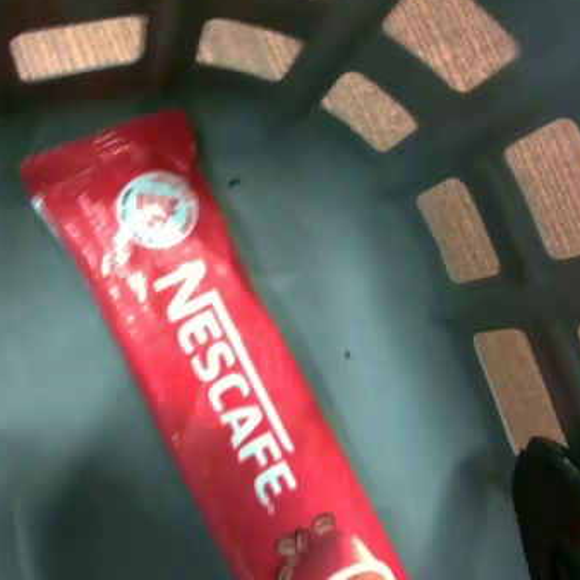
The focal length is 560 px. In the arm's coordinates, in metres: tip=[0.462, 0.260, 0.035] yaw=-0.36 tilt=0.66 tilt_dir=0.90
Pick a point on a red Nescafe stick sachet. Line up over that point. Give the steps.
Red Nescafe stick sachet: at (208, 374)
Where the gripper would land: (221, 456)
Offset right in the image ≈ -0.004 m
Offset up in the image ≈ 0.016 m
Image right, in the arm's axes = (cos(yaw), sin(yaw)) = (cos(-0.36), sin(-0.36)) = (0.936, -0.352)
Image up, in the arm's axes = (-sin(yaw), cos(yaw)) = (0.352, 0.936)
Move = offset right × image right + offset up × image up = -0.004 × (0.936, -0.352) + 0.016 × (0.352, 0.936) = (0.002, 0.016) m
New position = tip + move = (0.462, 0.260) + (0.002, 0.016) = (0.464, 0.276) m
Length of the move = √(0.002² + 0.016²) = 0.016 m
Lined up before the move (within 0.02 m)? 0.016 < 0.02, so yes
